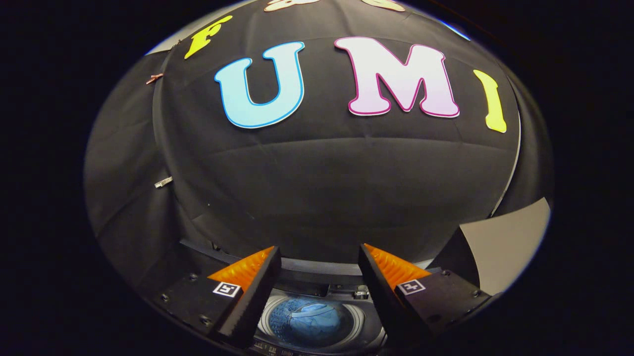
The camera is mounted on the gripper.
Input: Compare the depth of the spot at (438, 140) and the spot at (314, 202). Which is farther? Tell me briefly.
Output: Probably the spot at (314, 202).
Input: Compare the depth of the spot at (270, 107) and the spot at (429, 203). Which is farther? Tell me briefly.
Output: Probably the spot at (429, 203).
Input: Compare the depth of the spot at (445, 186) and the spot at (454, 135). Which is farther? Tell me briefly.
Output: Probably the spot at (445, 186).
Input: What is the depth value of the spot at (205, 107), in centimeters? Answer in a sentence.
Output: The depth is 41.5 cm.
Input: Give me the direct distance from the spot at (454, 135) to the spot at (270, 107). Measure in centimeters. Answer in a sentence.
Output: My estimate is 56.6 cm.
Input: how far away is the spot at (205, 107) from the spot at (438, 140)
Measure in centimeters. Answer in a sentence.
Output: They're about 79.3 cm apart.
